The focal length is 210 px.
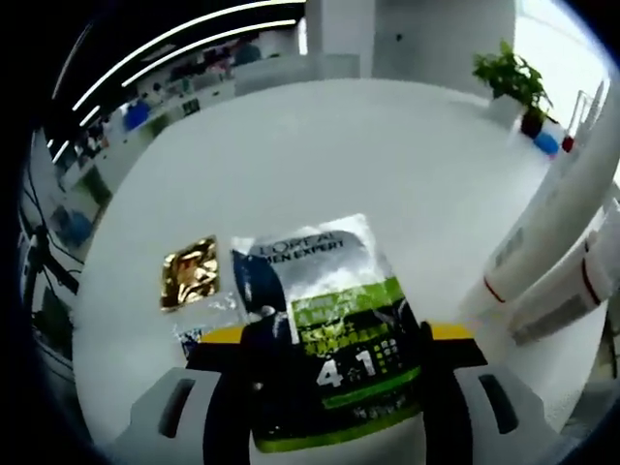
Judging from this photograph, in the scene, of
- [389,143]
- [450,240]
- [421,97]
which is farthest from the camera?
[421,97]

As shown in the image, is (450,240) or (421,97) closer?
(450,240)

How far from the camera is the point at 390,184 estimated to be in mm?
209

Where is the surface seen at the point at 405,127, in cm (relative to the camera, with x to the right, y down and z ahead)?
(13.9, -20.4, 32.0)

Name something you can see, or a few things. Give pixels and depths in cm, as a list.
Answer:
- sachet [325,320]: 12.0 cm

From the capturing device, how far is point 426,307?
12.6cm

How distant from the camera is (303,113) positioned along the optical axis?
0.375 metres

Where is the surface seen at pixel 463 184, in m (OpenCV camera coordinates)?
(0.169, -0.068, 0.213)

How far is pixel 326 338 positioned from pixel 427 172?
8.60 inches

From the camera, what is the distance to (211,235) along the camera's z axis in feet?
0.576

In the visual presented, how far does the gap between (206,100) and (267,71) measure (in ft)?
3.897

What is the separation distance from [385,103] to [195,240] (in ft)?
1.686

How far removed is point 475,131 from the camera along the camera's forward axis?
35.4cm

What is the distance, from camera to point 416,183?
211mm

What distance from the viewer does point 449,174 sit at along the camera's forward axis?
8.87 inches

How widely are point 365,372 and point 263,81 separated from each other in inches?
43.30

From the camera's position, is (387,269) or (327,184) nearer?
(387,269)

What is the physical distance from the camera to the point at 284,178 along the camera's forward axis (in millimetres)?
223
